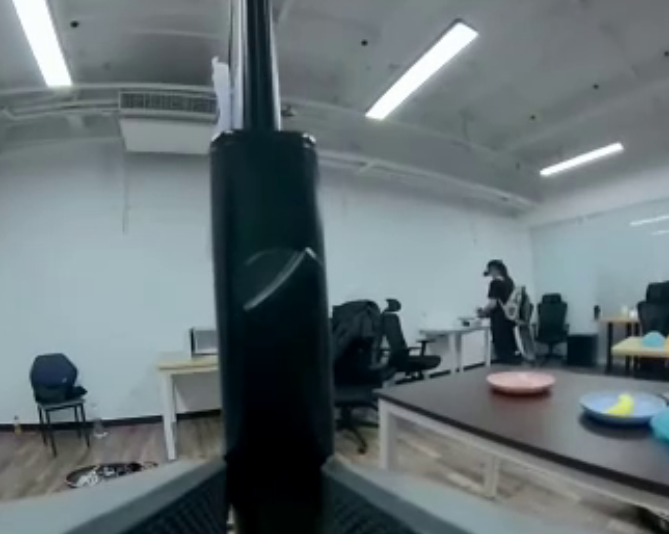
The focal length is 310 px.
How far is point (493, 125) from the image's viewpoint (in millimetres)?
4450

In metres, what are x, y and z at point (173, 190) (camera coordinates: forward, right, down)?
(3.012, -1.662, -0.849)

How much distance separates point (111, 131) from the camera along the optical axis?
2713 millimetres

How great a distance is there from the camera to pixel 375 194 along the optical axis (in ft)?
13.664

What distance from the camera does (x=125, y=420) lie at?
2.434 metres

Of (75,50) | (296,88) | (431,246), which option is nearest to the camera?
(75,50)

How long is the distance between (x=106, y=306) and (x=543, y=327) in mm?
5947

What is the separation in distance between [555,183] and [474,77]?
2.776 m

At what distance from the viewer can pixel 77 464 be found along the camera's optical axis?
155.9 cm

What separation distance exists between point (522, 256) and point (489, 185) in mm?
1632

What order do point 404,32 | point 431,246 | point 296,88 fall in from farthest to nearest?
1. point 431,246
2. point 296,88
3. point 404,32

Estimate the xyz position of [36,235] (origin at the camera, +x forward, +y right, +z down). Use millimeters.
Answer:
(2273, -2885, -402)

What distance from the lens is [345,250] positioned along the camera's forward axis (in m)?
3.840

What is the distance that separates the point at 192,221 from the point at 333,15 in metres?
2.382

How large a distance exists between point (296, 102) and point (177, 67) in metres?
1.204

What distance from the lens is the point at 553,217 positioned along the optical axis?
197.59 inches

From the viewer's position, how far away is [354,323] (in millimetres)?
2546

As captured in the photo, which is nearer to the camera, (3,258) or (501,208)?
(3,258)

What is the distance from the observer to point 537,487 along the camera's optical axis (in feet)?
4.848

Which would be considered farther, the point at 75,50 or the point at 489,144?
the point at 489,144

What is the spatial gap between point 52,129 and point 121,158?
86.7cm

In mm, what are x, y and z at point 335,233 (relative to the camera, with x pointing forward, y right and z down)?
(3803, 17, -401)

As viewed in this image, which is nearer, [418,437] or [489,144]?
[418,437]
